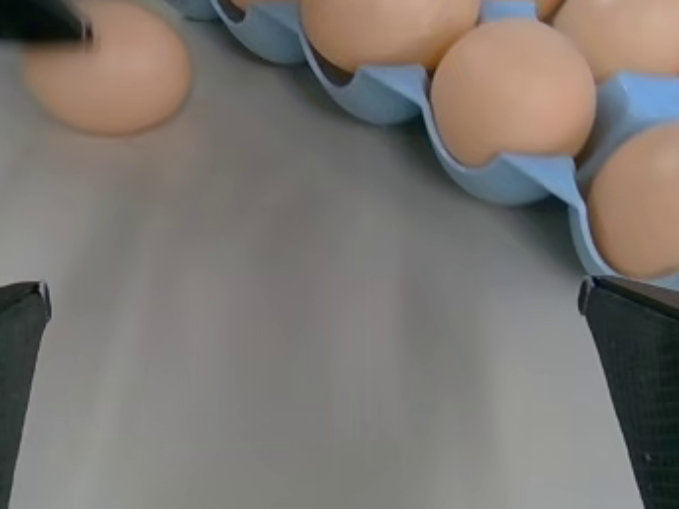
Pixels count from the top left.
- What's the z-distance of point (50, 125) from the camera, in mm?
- 246 millimetres
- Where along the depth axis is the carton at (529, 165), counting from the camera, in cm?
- 19.6 centimetres
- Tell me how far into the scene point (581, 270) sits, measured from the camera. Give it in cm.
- 21.4 centimetres
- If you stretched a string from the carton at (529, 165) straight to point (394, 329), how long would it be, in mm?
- 52 millimetres
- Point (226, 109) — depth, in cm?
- 25.5 centimetres
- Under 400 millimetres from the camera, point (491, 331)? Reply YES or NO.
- YES
